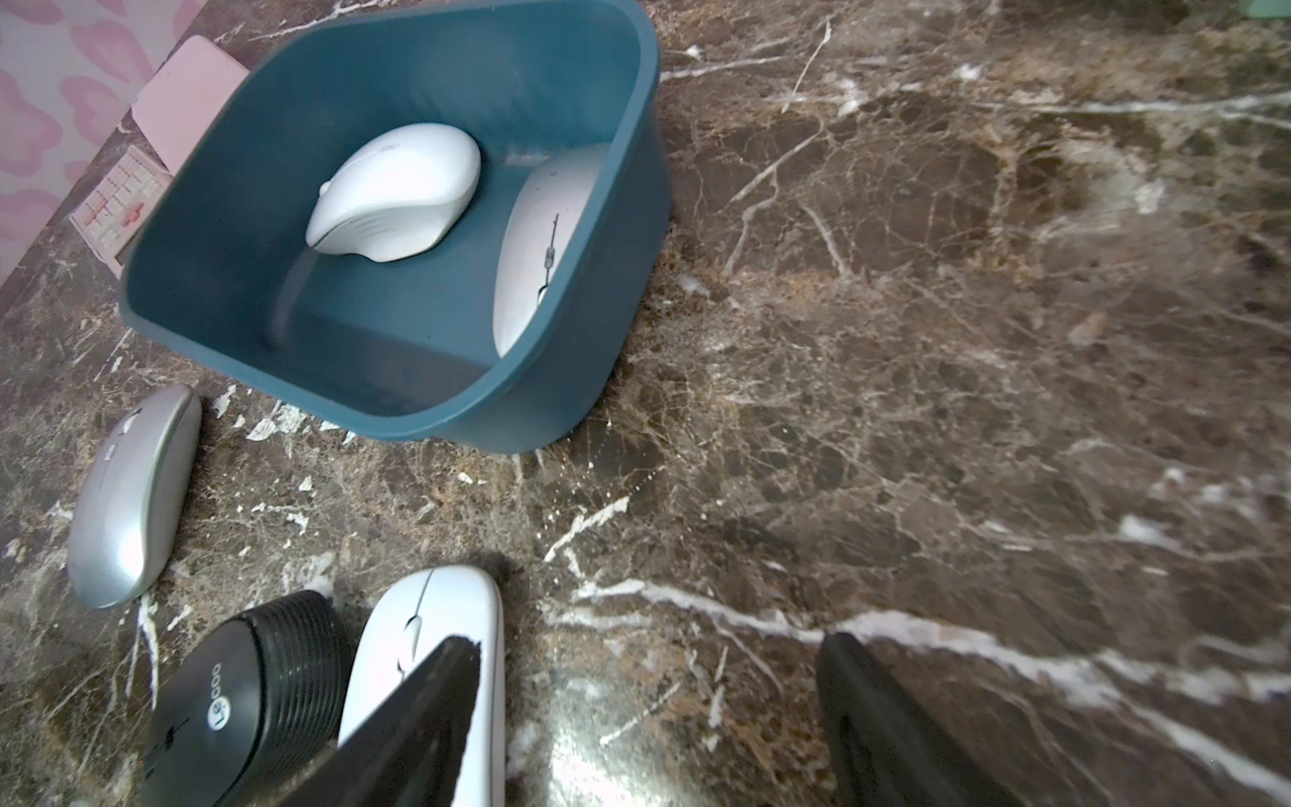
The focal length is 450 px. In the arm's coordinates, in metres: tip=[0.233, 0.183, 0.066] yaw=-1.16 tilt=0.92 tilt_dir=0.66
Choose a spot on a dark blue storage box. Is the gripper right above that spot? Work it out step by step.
Dark blue storage box: pixel (540, 74)
Going straight down, the gripper lands at: (698, 649)
Offset right in the image ≈ -0.048 m
Offset up in the image ≈ 0.210 m
Image right, in the arm's axes = (cos(yaw), sin(yaw)) = (cos(-1.16), sin(-1.16)) = (0.399, -0.917)
Image up, in the arm's axes = (-sin(yaw), cos(yaw)) = (0.917, 0.399)
Move = offset right × image right + offset up × image up = -0.048 × (0.399, -0.917) + 0.210 × (0.917, 0.399) = (0.173, 0.128) m
Target = tip + move = (0.233, 0.183) + (0.173, 0.128) = (0.406, 0.311) m
Distance to move = √(0.173² + 0.128²) = 0.215 m
Lined up (within 0.02 m)? 0.215 ≥ 0.02, so no
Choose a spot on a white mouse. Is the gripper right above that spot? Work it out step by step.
White mouse: pixel (392, 200)
Going straight down, the gripper lands at: (698, 649)
Offset right in the image ≈ -0.138 m
Offset up in the image ≈ 0.186 m
Image right, in the arm's axes = (cos(yaw), sin(yaw)) = (cos(-1.16), sin(-1.16)) = (0.399, -0.917)
Image up, in the arm's axes = (-sin(yaw), cos(yaw)) = (0.917, 0.399)
Move = offset right × image right + offset up × image up = -0.138 × (0.399, -0.917) + 0.186 × (0.917, 0.399) = (0.116, 0.201) m
Target = tip + move = (0.233, 0.183) + (0.116, 0.201) = (0.349, 0.384) m
Distance to move = √(0.116² + 0.201²) = 0.232 m
Lined up (within 0.02 m)? 0.232 ≥ 0.02, so no
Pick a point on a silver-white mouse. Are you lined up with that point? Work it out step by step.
Silver-white mouse: pixel (136, 483)
Going straight down, the gripper lands at: (698, 649)
Offset right in the image ≈ -0.275 m
Offset up in the image ≈ 0.064 m
Image right, in the arm's axes = (cos(yaw), sin(yaw)) = (cos(-1.16), sin(-1.16)) = (0.399, -0.917)
Image up, in the arm's axes = (-sin(yaw), cos(yaw)) = (0.917, 0.399)
Move = offset right × image right + offset up × image up = -0.275 × (0.399, -0.917) + 0.064 × (0.917, 0.399) = (-0.051, 0.278) m
Target = tip + move = (0.233, 0.183) + (-0.051, 0.278) = (0.182, 0.461) m
Distance to move = √((-0.051)² + 0.278²) = 0.283 m
Lined up (within 0.02 m)? 0.283 ≥ 0.02, so no
